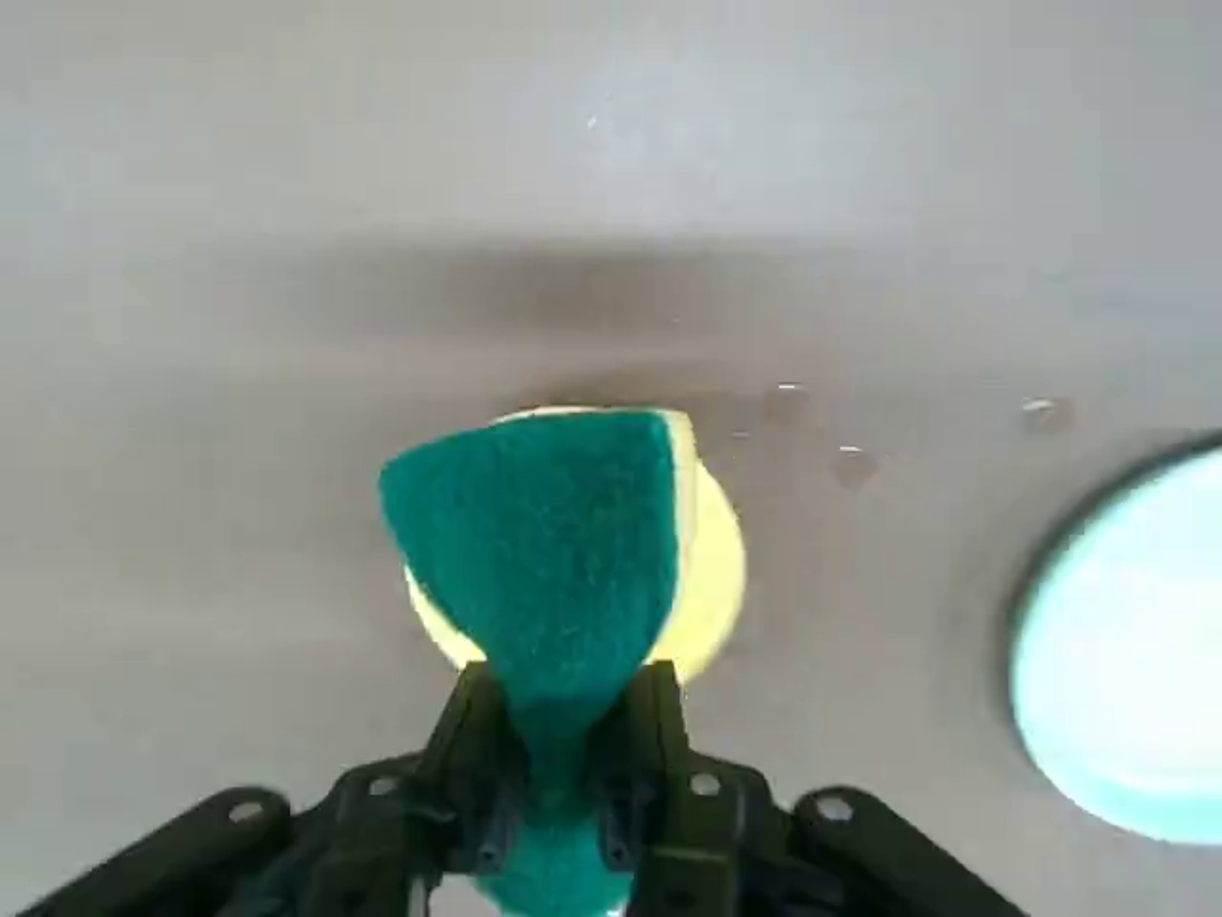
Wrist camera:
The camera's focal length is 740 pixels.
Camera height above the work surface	11 inches
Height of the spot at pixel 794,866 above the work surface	8 inches
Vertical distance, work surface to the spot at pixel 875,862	8 inches
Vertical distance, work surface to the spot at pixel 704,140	0 inches
